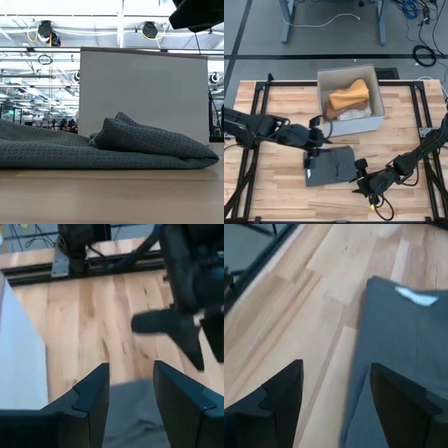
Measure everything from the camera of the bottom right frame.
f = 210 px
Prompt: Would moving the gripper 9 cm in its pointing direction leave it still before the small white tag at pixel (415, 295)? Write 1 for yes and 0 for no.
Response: 1

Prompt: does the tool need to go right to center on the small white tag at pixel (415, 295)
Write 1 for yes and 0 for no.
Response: 1

